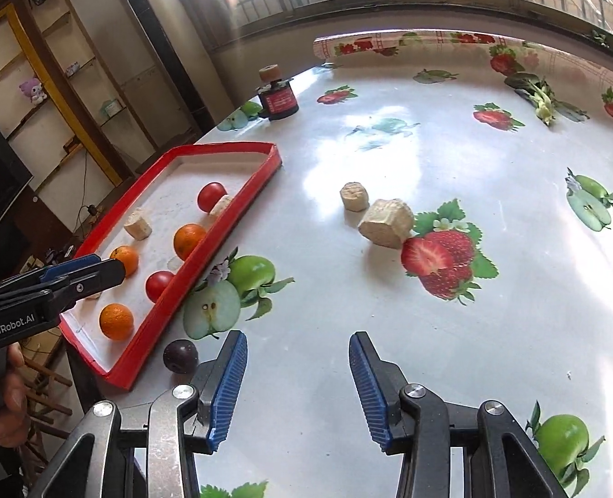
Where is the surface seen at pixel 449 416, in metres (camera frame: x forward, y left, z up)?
(0.066, -0.044, -0.050)

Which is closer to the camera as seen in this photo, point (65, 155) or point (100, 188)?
point (65, 155)

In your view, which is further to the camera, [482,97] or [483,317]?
[482,97]

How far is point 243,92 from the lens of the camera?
6.270ft

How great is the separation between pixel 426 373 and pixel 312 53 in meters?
1.746

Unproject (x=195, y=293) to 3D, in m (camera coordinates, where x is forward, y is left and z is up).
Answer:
(0.240, 0.101, -0.039)

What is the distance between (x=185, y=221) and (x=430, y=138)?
30.0 cm

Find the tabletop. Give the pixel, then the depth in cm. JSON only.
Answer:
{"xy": [379, 143], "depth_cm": 30.6}

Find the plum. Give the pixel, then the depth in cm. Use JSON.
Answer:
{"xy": [181, 354], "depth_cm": 17.8}

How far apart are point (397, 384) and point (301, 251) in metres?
0.162

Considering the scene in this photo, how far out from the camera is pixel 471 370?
135mm

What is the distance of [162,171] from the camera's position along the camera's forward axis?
1.269ft

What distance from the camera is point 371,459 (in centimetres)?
12.1

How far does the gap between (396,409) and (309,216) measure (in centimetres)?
20.6

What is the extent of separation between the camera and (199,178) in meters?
0.359

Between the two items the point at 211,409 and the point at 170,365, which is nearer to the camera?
the point at 211,409

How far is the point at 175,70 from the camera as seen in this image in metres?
1.486

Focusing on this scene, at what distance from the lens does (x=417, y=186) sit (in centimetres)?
24.4

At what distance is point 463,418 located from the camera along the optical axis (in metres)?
0.064
